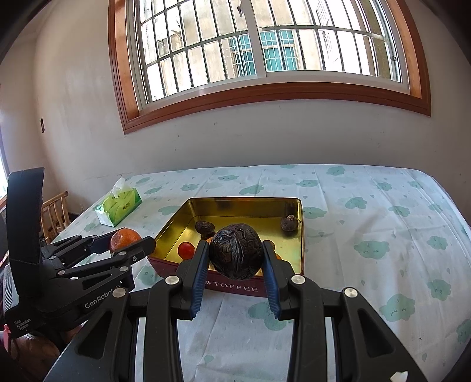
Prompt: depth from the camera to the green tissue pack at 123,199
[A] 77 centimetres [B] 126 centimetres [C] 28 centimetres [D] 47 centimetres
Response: [D]

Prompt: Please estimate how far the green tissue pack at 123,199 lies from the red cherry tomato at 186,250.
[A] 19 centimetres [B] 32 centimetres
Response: [B]

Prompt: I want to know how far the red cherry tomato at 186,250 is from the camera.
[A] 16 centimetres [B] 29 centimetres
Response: [B]

